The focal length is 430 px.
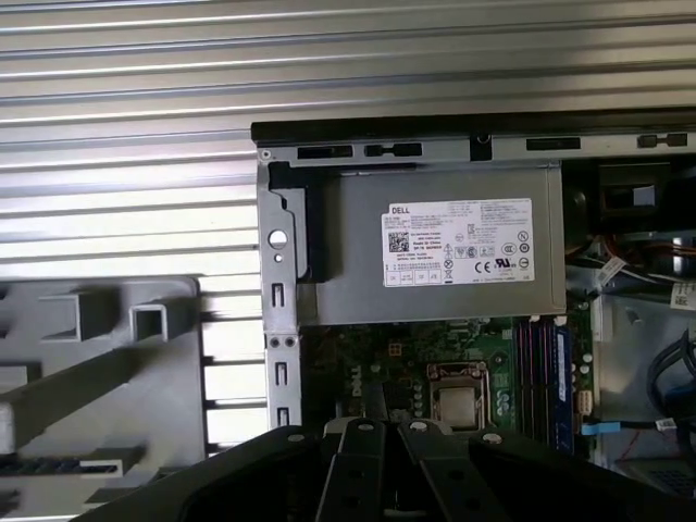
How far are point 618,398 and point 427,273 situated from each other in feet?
0.92

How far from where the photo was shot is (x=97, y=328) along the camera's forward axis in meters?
0.36

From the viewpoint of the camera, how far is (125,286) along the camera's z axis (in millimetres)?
374

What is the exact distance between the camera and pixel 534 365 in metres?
0.36

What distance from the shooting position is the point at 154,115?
37.5cm

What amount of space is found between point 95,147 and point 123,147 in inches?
1.00

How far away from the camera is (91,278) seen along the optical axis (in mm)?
377

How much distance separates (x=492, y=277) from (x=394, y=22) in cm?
26.5

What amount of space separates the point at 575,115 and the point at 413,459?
0.19 meters

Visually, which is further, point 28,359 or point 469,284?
point 28,359

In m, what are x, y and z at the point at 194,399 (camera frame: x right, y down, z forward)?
(-0.136, 0.118, 0.377)

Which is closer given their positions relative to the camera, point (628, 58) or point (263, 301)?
point (263, 301)

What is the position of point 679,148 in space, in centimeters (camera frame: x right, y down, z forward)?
(16.4, -5.8, 21.0)

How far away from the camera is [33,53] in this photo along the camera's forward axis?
1.233 ft

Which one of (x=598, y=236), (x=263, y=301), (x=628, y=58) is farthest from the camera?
(x=628, y=58)

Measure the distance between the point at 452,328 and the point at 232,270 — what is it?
7.78 inches

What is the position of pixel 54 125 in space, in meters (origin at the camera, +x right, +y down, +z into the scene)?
(-0.260, -0.124, 0.376)

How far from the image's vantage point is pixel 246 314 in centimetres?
37.9

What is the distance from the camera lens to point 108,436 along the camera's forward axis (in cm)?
37.6

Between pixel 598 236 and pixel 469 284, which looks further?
pixel 598 236

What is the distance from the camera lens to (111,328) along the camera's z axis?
37.4 centimetres

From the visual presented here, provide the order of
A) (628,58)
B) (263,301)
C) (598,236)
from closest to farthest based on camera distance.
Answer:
(263,301), (598,236), (628,58)

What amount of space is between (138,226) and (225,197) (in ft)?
0.27
